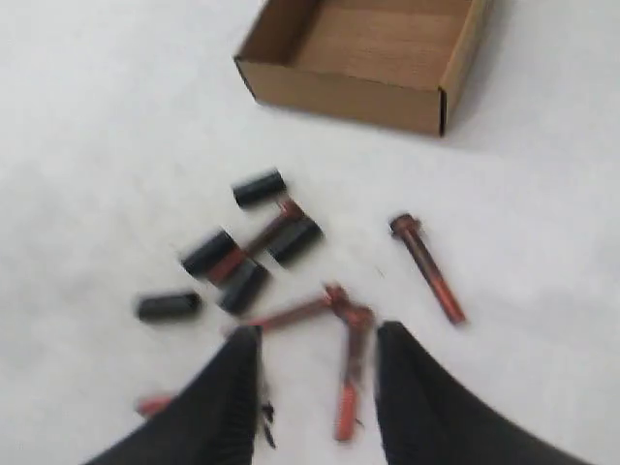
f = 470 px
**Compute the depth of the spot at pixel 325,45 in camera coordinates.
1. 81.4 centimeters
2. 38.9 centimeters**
2.

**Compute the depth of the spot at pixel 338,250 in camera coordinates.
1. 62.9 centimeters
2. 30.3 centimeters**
2.

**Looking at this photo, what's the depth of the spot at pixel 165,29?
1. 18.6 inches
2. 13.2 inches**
1.

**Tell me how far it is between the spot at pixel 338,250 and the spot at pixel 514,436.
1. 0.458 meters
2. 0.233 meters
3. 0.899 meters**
2.

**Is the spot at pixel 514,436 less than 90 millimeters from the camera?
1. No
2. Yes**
2.

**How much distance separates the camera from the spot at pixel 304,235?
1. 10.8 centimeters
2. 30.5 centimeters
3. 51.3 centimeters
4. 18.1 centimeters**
2.

